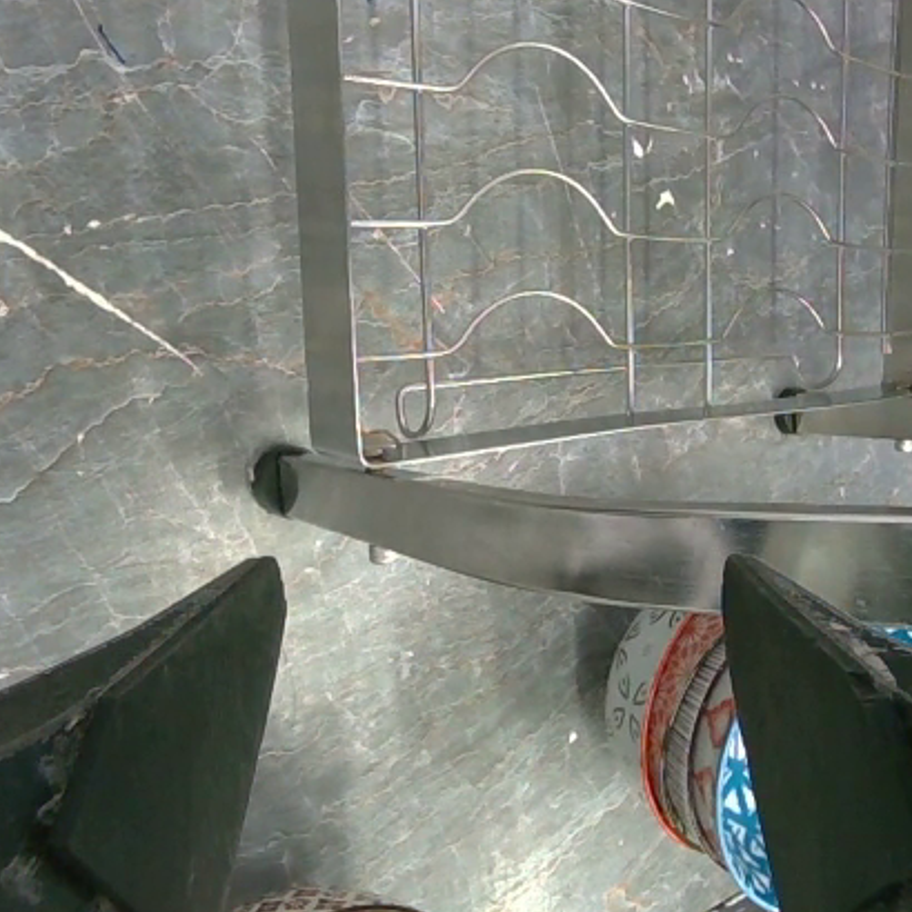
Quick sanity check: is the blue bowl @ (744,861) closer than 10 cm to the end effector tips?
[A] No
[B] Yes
[A] No
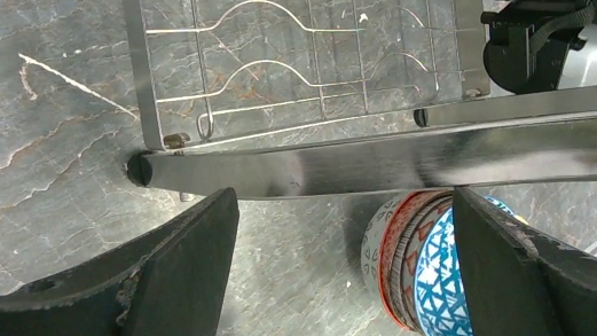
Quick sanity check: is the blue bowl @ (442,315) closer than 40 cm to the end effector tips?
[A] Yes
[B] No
[A] Yes
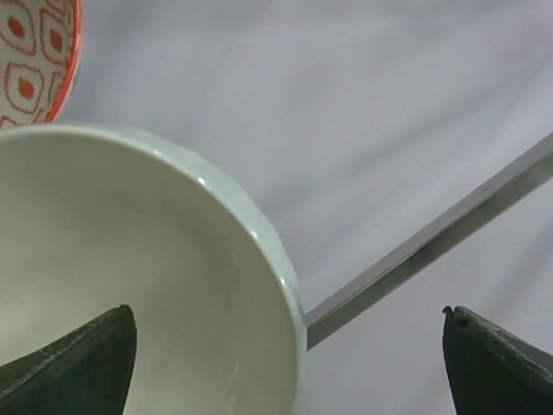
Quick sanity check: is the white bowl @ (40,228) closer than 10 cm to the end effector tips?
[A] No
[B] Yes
[B] Yes
